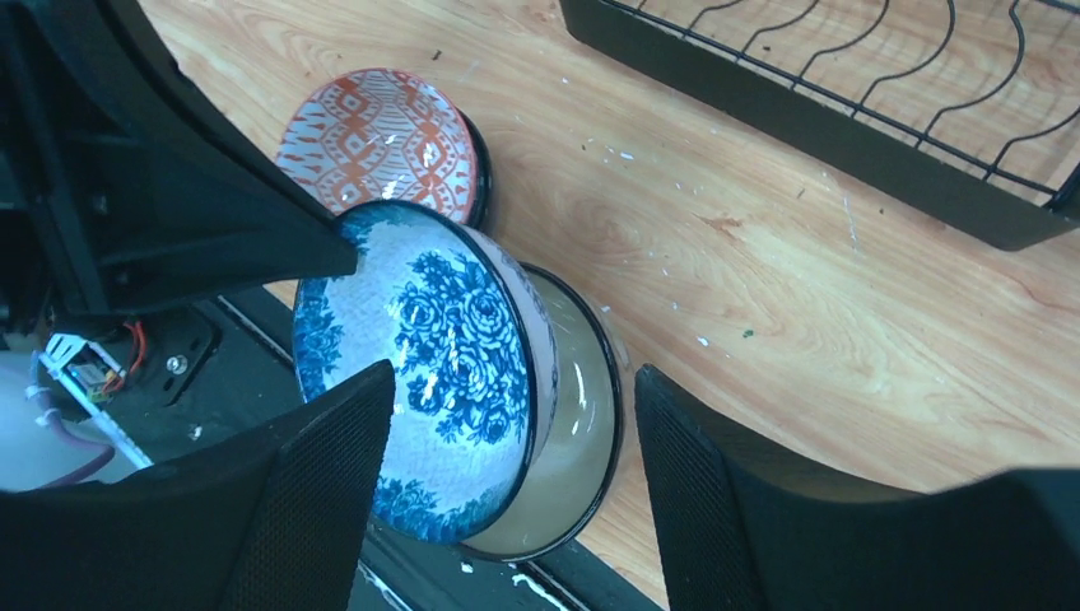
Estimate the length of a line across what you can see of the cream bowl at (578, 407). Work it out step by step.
True size ≈ 11.0 cm
Opposite edges: (520, 561), (585, 302)
Apparent size = √((585 - 520)² + (561 - 302)²) = 267 px
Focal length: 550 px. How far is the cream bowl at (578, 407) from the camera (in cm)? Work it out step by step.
Distance = focal length · true size / apparent size = 550 · 11.0 / 267 = 22.7 cm
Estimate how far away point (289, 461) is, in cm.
8.8
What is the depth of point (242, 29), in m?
0.448
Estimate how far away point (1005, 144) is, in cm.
29.1
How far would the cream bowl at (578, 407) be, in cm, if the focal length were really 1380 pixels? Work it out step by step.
Distance = focal length · true size / apparent size = 1380 · 11.0 / 267 = 56.9 cm
